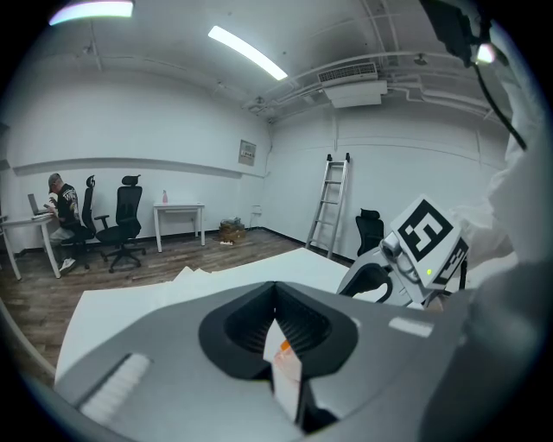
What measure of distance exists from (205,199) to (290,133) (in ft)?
7.29

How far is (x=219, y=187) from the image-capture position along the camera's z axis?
2.39m

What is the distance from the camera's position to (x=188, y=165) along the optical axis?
74.37 inches

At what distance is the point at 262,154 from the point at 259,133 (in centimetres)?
49.6

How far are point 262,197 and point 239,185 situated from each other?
0.67m

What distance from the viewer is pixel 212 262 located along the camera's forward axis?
159.5 centimetres

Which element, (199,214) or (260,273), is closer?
(260,273)

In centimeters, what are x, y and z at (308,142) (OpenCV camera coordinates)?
(71.9, -150.8, 221.9)

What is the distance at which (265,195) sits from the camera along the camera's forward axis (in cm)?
303.1

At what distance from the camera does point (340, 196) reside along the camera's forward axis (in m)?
1.79

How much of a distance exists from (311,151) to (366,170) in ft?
3.44

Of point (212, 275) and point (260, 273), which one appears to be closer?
point (212, 275)

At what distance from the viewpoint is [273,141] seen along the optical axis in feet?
9.09

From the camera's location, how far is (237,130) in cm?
223.5

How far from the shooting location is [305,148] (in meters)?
2.28

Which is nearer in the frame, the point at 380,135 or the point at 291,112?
the point at 380,135

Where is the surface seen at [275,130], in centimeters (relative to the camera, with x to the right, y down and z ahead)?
(9.3, -214.6, 270.9)
